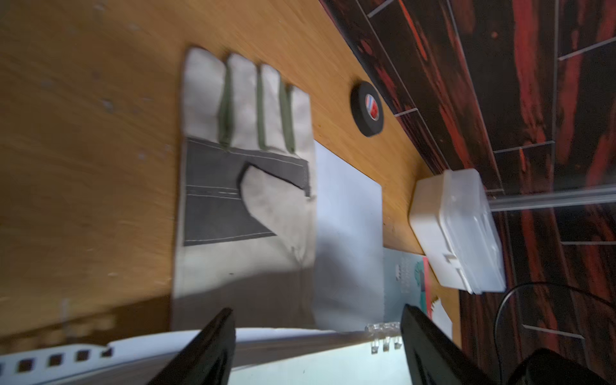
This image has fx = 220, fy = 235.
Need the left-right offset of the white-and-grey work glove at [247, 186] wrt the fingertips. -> Left by 6.3 cm.
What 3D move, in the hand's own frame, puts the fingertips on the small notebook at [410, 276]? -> Right by 19.5 cm, then down by 25.0 cm, then forward by 25.8 cm.
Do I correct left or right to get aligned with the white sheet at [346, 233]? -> Right.
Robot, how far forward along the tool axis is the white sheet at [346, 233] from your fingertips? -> 18.8 cm.
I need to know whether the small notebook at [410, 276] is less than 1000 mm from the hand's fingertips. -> Yep.
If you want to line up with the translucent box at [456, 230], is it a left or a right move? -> Right.
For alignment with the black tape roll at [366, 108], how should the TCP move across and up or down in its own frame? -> Right by 9.1 cm, then up by 4.3 cm.
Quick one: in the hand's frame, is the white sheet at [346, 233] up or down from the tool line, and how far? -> Down by 9.7 cm.
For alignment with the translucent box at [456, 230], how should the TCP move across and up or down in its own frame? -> Right by 27.9 cm, then down by 16.2 cm.
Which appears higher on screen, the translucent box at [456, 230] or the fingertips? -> The translucent box at [456, 230].
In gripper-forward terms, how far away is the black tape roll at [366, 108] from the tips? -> 33.1 cm.
